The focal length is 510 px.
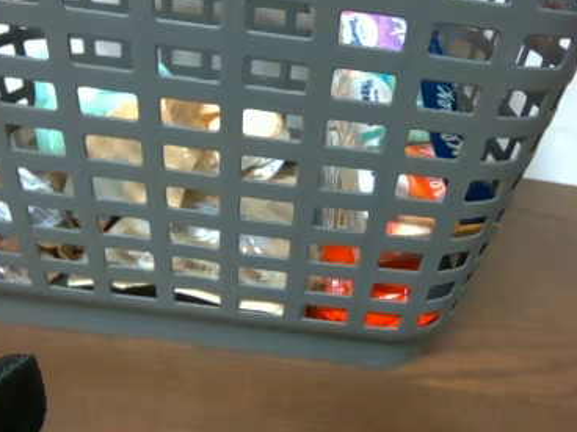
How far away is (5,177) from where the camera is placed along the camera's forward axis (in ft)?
0.839

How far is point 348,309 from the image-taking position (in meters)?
0.287

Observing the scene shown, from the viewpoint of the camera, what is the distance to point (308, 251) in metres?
0.262

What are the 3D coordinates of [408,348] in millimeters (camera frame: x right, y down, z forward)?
(77, 84, 319)

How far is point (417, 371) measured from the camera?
0.326 m

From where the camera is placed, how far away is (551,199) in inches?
21.89

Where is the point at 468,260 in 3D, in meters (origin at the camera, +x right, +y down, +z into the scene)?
(0.098, 0.024, 0.270)

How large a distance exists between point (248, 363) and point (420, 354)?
0.115 m

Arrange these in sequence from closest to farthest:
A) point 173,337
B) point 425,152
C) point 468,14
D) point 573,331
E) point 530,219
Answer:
1. point 468,14
2. point 425,152
3. point 173,337
4. point 573,331
5. point 530,219

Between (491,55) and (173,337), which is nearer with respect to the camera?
(491,55)

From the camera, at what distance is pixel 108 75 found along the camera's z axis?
0.216 m

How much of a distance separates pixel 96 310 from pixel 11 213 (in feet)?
0.266

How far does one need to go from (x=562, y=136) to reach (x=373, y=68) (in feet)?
1.540

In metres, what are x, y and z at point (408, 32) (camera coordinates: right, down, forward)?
(0.046, -0.071, 0.192)

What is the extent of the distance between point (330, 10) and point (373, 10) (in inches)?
0.65

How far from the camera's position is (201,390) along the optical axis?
0.990 feet

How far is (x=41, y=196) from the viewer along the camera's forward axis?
0.261 metres

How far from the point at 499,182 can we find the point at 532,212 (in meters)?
0.334

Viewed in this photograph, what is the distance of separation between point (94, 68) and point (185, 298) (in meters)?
0.140

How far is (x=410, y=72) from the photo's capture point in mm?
202

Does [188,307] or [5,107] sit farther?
[188,307]

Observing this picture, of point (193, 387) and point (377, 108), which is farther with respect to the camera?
point (193, 387)

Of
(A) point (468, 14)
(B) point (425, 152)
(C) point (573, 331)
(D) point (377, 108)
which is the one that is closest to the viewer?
(A) point (468, 14)
